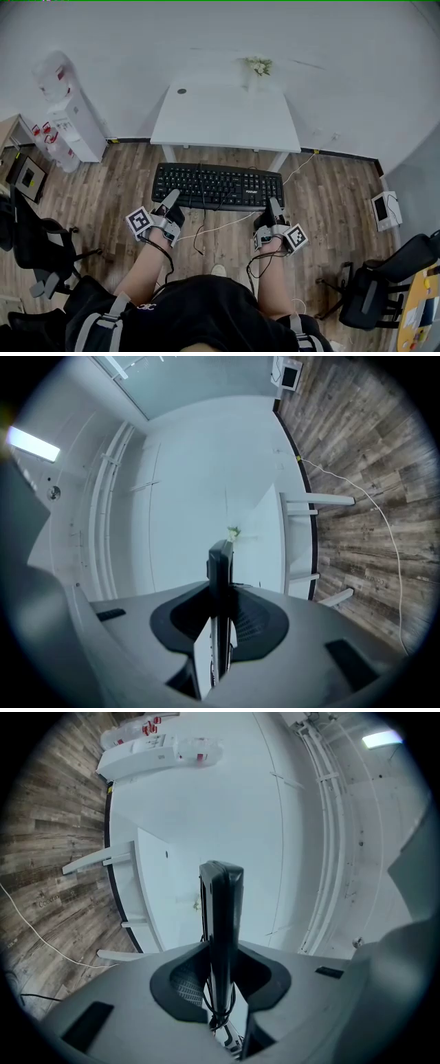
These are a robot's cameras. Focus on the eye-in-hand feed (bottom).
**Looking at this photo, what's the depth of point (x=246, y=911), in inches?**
Depth: 56.6 in.

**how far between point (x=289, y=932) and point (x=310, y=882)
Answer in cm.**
roughly 111.6 cm

